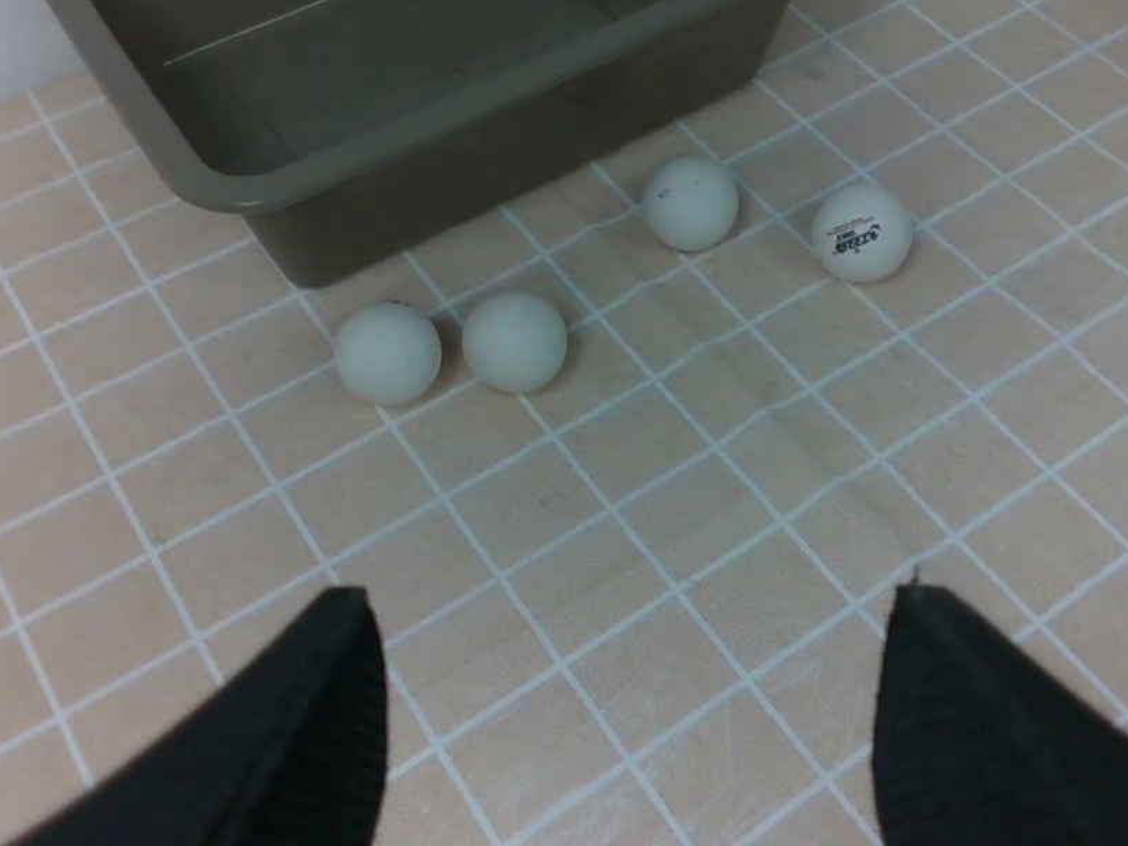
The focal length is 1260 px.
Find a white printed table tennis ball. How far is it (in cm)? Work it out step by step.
Pixel: (384, 346)
Edges: (333, 354), (441, 354)
Span in pixels = 441 − 333 = 108 px
Actual span ≈ 3.9 cm
Depth = focal length × actual span / span in pixels = 1260 × 3.9 / 108 = 45.5 cm
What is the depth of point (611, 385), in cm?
49.2
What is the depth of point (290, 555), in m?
0.447
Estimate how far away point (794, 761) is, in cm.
40.3
